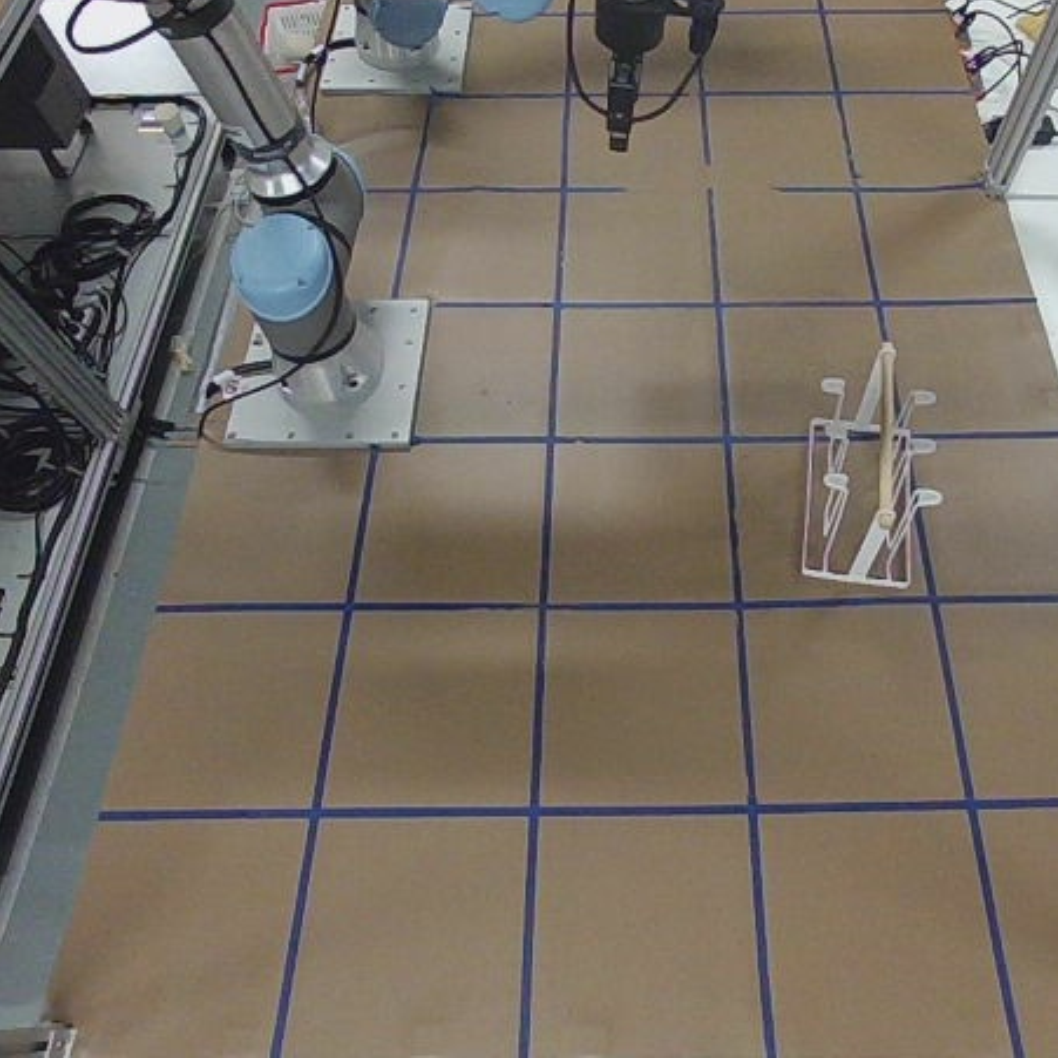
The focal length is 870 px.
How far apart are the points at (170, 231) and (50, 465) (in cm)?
74.4
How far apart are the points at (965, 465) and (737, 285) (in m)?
0.427
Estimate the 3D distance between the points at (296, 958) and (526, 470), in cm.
60.4
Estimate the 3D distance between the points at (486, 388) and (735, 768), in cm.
61.0
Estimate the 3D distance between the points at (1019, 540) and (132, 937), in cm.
109.6
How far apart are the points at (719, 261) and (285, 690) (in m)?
0.861
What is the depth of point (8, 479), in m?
1.904
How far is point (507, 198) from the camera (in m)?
1.408
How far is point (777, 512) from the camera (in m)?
1.123
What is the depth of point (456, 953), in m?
0.879
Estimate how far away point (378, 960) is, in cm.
87.5
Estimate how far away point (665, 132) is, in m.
1.496
